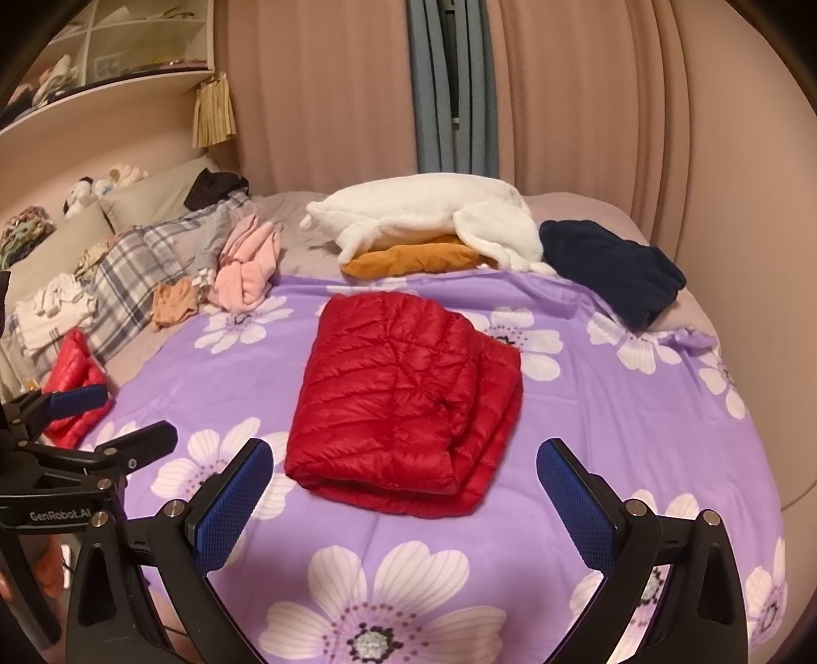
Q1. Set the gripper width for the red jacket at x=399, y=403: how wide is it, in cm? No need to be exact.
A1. The red jacket at x=399, y=403: about 26 cm.

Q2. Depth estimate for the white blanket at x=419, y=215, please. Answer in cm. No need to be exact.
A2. 65 cm from the camera.

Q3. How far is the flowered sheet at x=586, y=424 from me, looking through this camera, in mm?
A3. Around 390 mm.

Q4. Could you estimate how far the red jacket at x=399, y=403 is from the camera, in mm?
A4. Depth: 319 mm.

